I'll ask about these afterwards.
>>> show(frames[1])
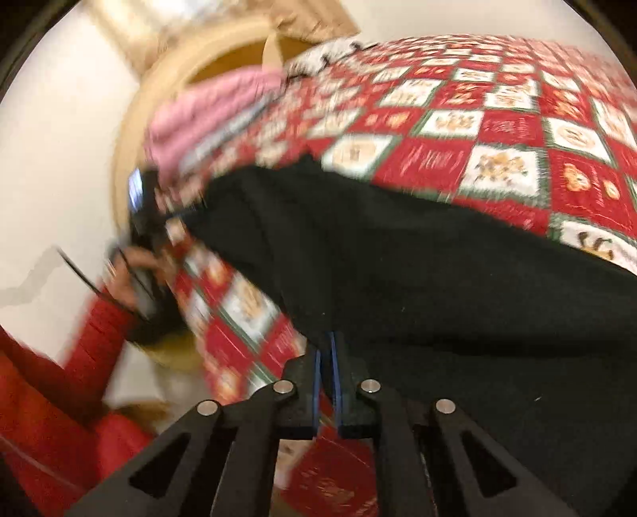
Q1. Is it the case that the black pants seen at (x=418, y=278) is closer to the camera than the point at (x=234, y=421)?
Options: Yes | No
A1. No

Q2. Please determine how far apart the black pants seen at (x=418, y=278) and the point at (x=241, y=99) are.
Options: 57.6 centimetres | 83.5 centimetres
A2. 83.5 centimetres

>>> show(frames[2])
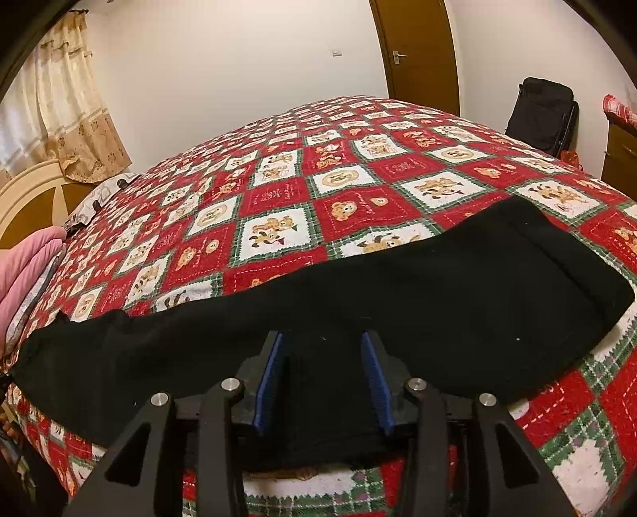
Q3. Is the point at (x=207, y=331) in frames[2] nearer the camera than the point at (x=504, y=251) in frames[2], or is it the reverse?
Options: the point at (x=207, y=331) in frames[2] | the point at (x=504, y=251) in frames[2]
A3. the point at (x=504, y=251) in frames[2]

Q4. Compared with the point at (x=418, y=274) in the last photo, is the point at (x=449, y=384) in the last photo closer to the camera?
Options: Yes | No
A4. Yes

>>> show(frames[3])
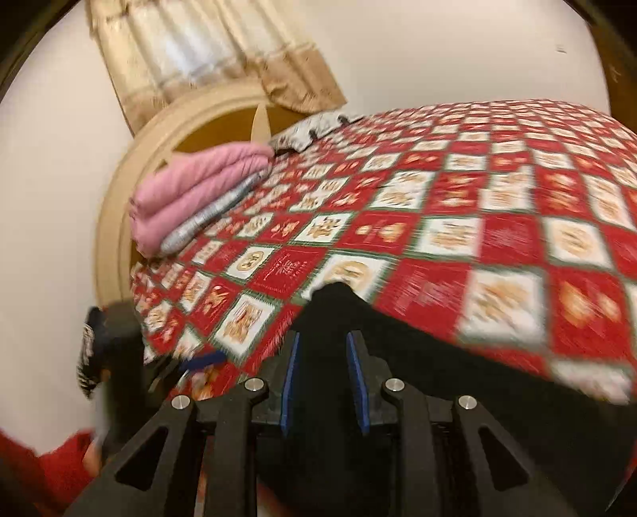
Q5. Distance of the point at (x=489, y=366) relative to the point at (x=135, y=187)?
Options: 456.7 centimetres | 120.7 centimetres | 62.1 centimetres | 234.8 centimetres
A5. 120.7 centimetres

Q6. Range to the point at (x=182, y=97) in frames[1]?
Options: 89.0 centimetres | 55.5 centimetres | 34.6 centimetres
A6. 55.5 centimetres

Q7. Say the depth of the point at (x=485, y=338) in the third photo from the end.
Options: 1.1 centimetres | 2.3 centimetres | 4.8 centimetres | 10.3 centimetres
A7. 10.3 centimetres

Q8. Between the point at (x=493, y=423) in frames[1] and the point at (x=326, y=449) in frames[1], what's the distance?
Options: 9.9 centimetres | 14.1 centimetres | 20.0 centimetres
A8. 9.9 centimetres

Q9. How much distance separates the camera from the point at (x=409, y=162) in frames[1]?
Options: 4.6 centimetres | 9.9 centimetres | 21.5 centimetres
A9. 21.5 centimetres

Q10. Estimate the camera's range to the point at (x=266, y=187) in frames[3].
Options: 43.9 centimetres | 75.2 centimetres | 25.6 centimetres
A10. 75.2 centimetres

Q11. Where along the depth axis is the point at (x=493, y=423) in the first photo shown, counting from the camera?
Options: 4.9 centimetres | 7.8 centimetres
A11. 7.8 centimetres

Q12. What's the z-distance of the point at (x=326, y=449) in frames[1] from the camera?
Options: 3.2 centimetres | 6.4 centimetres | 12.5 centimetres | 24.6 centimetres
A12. 12.5 centimetres

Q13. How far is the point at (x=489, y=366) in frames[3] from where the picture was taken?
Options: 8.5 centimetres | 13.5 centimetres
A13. 13.5 centimetres

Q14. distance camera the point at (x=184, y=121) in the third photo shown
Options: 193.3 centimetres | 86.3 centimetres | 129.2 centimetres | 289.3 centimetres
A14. 86.3 centimetres

